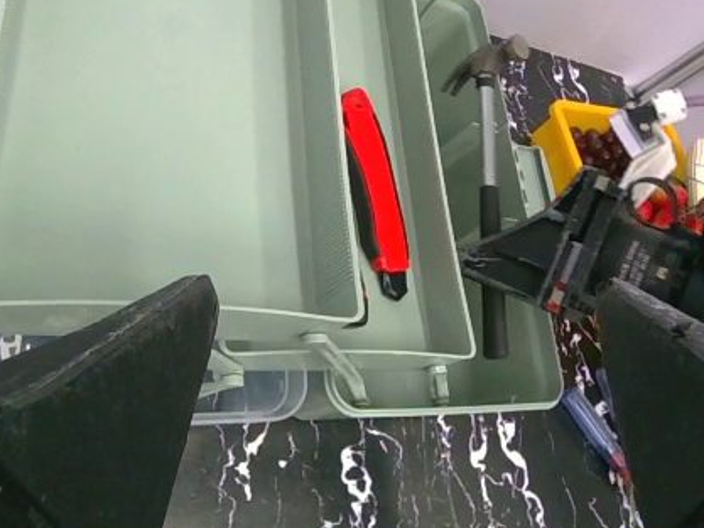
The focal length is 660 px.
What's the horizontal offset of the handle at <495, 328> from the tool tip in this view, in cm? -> Looks like 6.6 cm to the right.
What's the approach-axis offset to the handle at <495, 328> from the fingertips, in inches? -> Approx. 6.7 in.
